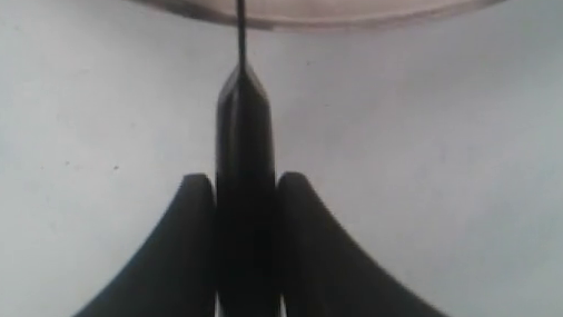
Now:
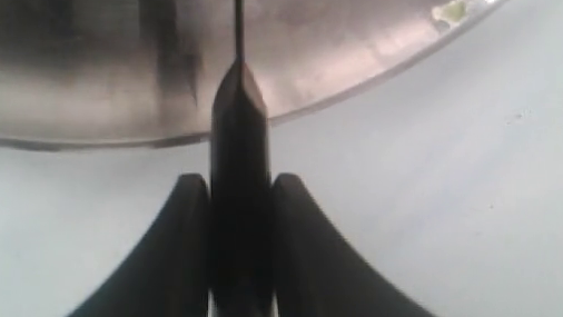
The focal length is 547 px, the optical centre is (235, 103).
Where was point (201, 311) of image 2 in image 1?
on the gripper
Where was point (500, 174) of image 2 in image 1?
out of view
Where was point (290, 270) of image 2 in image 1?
on the gripper
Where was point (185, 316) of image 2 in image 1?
on the gripper
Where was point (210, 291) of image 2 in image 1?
on the gripper
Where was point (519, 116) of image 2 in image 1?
out of view
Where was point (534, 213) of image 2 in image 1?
out of view
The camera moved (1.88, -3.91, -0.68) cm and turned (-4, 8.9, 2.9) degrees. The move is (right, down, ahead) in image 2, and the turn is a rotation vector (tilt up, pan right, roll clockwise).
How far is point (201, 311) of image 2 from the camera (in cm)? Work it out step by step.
Match in image 1: it moves with the camera, so can't triangulate
Depth ≈ 8.9 cm
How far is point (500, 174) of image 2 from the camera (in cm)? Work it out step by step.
Match in image 1: out of view, so can't triangulate
Depth ≈ 20.9 cm
